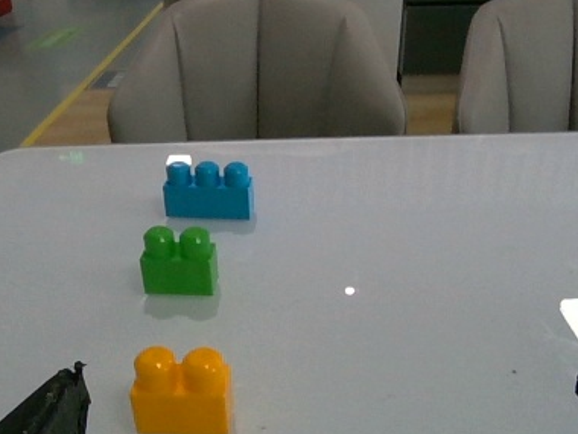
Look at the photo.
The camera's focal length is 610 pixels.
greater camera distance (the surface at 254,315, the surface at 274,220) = the surface at 274,220
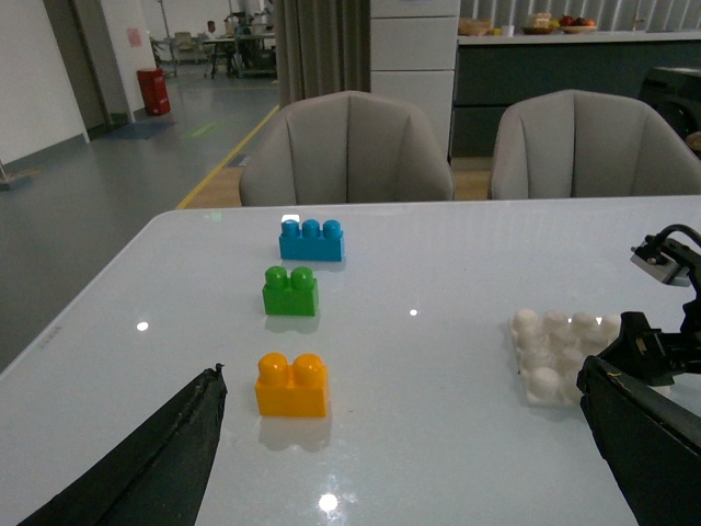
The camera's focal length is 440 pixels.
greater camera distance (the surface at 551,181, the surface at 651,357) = the surface at 551,181
